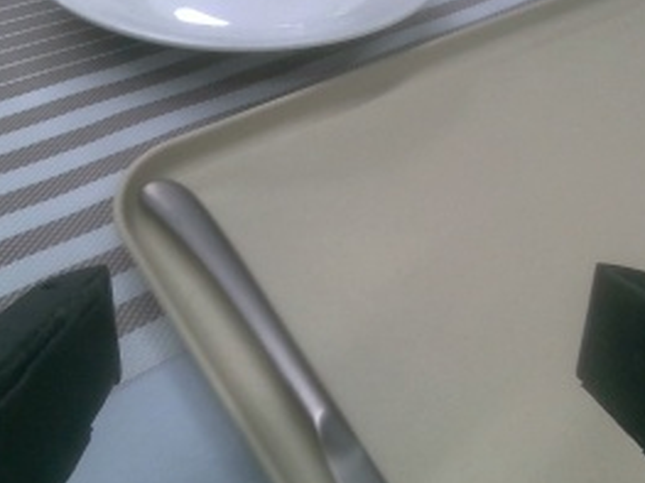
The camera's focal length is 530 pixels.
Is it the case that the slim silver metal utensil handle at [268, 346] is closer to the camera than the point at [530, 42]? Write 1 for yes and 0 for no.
1

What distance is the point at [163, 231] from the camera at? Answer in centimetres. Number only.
18.7

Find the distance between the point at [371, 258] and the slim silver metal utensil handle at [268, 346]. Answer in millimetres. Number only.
51

